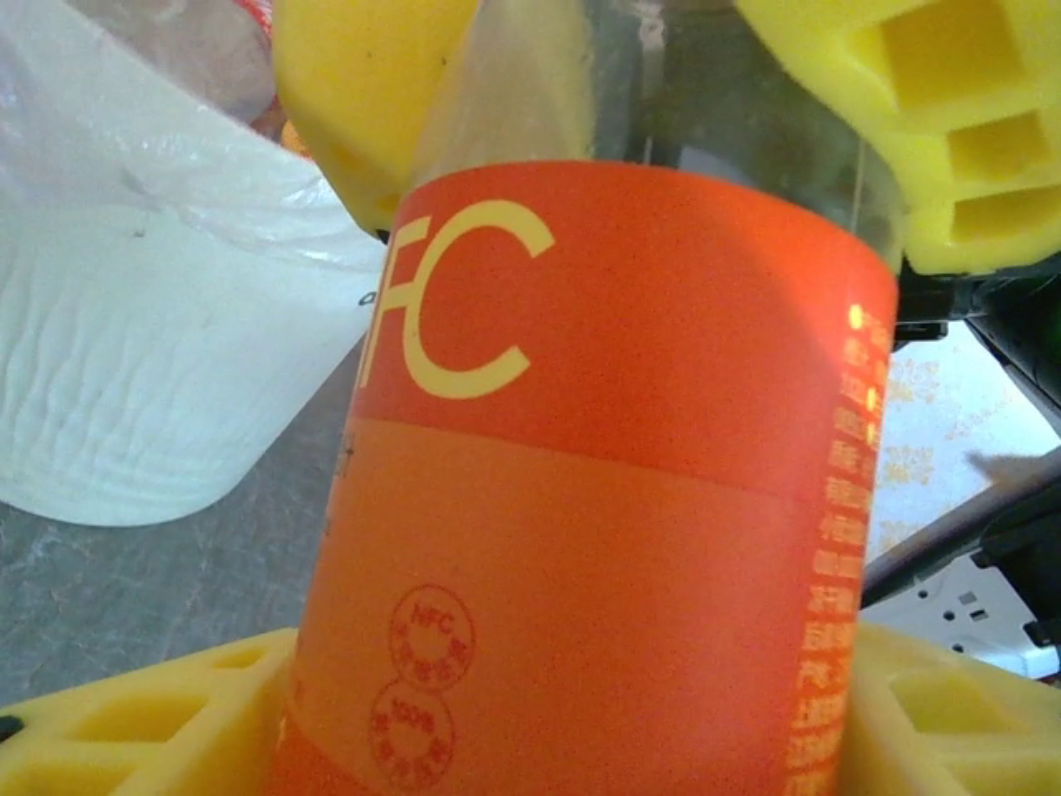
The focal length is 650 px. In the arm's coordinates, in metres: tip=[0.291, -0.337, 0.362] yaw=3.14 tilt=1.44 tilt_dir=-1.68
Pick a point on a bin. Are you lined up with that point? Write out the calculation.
Bin: pixel (151, 364)
Going straight down, the gripper lands at: (530, 640)
Offset right in the image ≈ -0.092 m
Offset up in the image ≈ 0.192 m
Image right, in the arm's axes = (cos(yaw), sin(yaw)) = (cos(3.14), sin(3.14)) = (-1.000, 0.002)
Image up, in the arm's axes = (-sin(yaw), cos(yaw)) = (-0.002, -1.000)
Move = offset right · image right + offset up · image up = -0.092 · (-1.000, 0.002) + 0.192 · (-0.002, -1.000) = (0.092, -0.192) m
Goal = tip + move = (0.291, -0.337) + (0.092, -0.192) = (0.383, -0.529) m
Length of the move = √(0.092² + (-0.192)²) = 0.213 m
Lined up (within 0.02 m)? 0.213 ≥ 0.02, so no
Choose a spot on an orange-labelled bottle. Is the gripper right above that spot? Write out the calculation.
Orange-labelled bottle: pixel (597, 498)
Going straight down, the gripper lands at: (530, 640)
Offset right in the image ≈ -0.023 m, after correcting for the viewing angle (in raw pixels, the point is right of the landing spot)
Offset up in the image ≈ -0.017 m, after correcting for the viewing angle (in raw pixels, the point is above the landing spot)
Image right, in the arm's axes = (cos(yaw), sin(yaw)) = (cos(3.14), sin(3.14)) = (-1.000, 0.002)
Image up, in the arm's axes = (-sin(yaw), cos(yaw)) = (-0.002, -1.000)
Move = offset right · image right + offset up · image up = -0.023 · (-1.000, 0.002) + (-0.017) · (-0.002, -1.000) = (0.023, 0.017) m
Goal = tip + move = (0.291, -0.337) + (0.023, 0.017) = (0.314, -0.320) m
Length of the move = √(0.023² + 0.017²) = 0.029 m
Lined up (within 0.02 m)? 0.029 ≥ 0.02, so no
